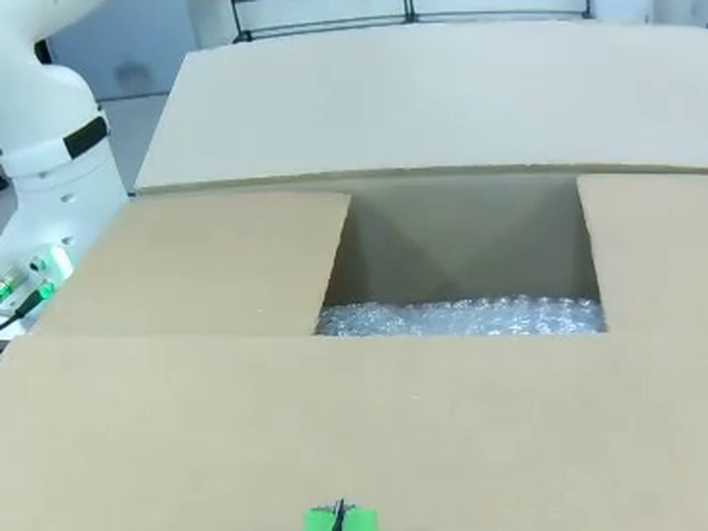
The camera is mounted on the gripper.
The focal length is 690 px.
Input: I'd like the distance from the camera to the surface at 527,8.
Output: roughly 366.2 centimetres
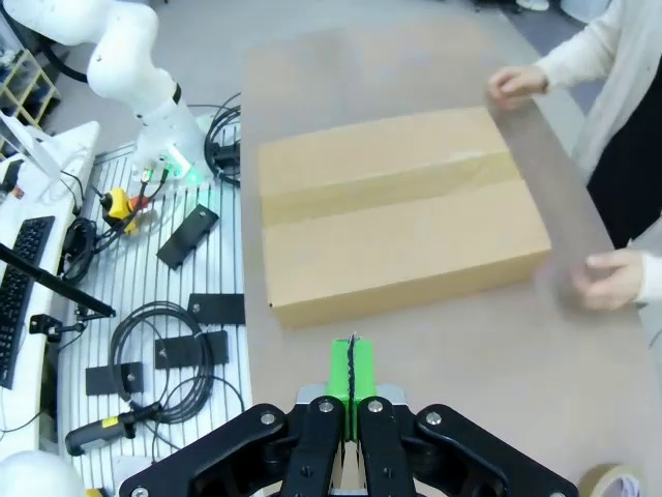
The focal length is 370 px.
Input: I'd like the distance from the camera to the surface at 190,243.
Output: roughly 74.6 centimetres
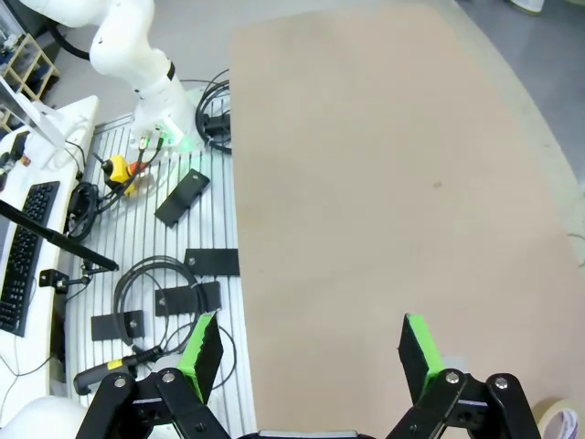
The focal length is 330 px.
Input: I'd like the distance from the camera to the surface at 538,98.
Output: roughly 161.6 centimetres
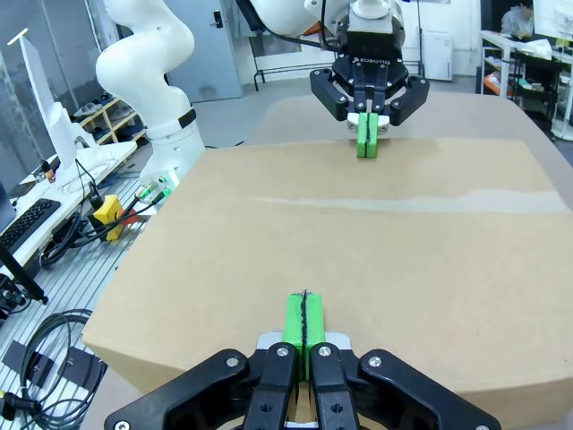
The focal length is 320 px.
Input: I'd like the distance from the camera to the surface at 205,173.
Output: roughly 30.2 centimetres
